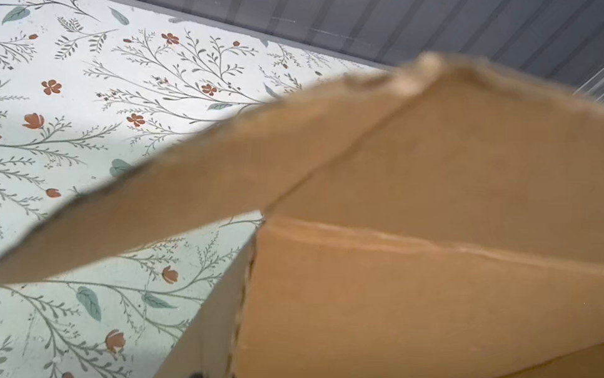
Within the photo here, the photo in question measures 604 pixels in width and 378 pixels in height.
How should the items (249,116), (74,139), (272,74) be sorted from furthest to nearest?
(272,74) → (74,139) → (249,116)

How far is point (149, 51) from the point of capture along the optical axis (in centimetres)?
39.0

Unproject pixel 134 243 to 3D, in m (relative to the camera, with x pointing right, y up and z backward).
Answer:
(-0.030, -0.009, -0.072)

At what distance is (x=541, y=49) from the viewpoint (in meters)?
0.683

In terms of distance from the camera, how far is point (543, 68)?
71.5 cm

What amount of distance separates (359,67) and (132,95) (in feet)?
1.024

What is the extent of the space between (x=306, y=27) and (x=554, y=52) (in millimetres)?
377

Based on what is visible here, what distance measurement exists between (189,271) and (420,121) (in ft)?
0.831

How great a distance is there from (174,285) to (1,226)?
115mm

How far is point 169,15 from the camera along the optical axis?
43.9 cm

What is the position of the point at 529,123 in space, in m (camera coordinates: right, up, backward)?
(0.025, 0.007, -0.056)

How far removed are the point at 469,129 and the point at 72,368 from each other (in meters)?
0.236

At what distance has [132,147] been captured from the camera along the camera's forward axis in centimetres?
31.7

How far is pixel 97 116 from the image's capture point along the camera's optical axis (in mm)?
315

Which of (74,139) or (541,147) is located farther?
(74,139)

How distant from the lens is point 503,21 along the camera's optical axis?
62.7cm

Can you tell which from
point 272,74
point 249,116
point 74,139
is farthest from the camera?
point 272,74

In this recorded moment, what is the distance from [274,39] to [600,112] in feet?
1.587

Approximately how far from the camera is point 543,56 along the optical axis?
69.5 cm

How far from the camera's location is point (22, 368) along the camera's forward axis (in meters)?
0.201

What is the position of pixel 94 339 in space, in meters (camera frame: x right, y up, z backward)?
(-0.119, -0.081, -0.227)
